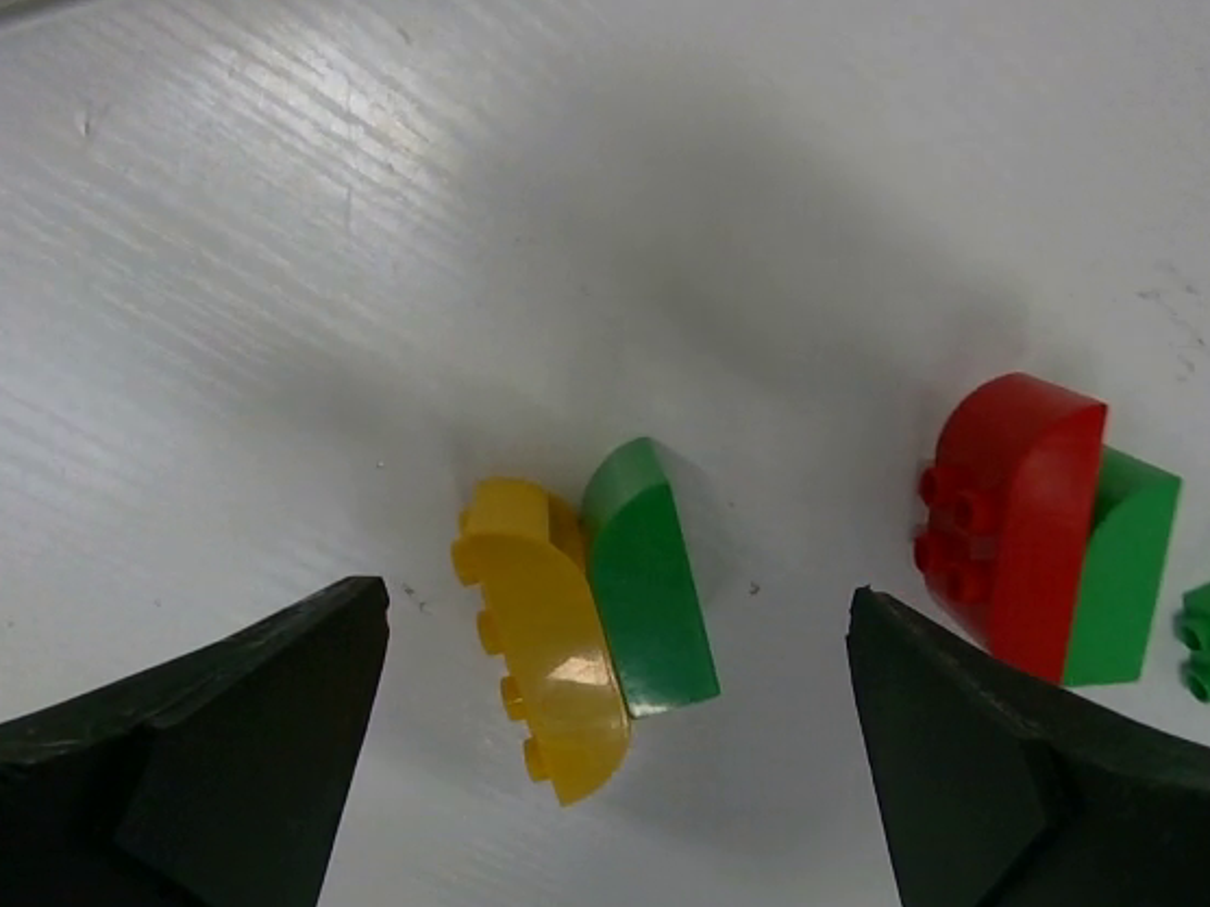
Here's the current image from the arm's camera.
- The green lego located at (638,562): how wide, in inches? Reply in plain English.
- Measured across, the green lego located at (638,562) comes to 0.7in.
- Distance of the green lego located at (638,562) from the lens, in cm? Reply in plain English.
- In this image, the depth of the green lego located at (638,562) is roughly 16.1cm.
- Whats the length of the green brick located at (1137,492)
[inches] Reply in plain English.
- The maximum extent of the green brick located at (1137,492) is roughly 1.9in.
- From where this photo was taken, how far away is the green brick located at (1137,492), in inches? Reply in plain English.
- From where the picture was taken, the green brick located at (1137,492) is about 6.8in away.
